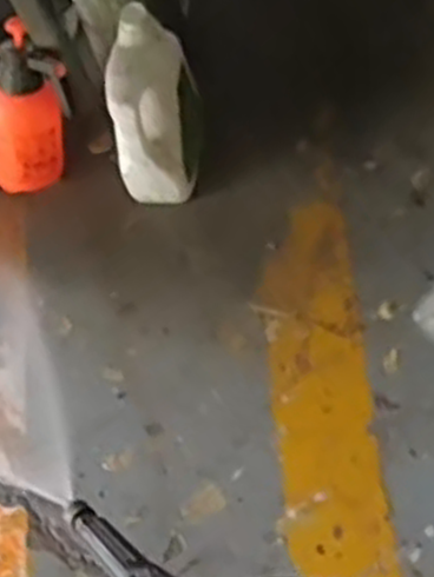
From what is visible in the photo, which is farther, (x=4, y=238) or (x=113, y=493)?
(x=4, y=238)

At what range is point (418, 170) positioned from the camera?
158.4cm

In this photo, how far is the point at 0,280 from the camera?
62.64 inches

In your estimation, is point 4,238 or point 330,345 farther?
point 4,238

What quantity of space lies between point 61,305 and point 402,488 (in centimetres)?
61.3

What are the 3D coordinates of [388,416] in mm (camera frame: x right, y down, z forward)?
(259, 194, 1424)

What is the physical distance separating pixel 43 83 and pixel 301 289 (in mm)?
515

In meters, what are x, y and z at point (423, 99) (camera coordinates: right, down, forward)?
(0.347, -0.315, 1.619)

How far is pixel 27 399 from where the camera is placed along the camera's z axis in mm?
1517

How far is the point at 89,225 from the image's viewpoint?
1.602 metres

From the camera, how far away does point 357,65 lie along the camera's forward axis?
5.387 ft

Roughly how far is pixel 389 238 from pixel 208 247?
0.965 ft

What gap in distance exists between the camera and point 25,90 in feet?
4.929

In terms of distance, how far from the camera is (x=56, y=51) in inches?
57.50

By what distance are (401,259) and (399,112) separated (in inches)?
10.57

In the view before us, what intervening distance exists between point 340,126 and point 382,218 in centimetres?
18.8

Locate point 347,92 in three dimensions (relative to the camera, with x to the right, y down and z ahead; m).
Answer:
(0.220, -0.329, 1.631)

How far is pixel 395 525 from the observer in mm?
1367

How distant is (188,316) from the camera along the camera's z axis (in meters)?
1.512

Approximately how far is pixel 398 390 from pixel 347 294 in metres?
0.172
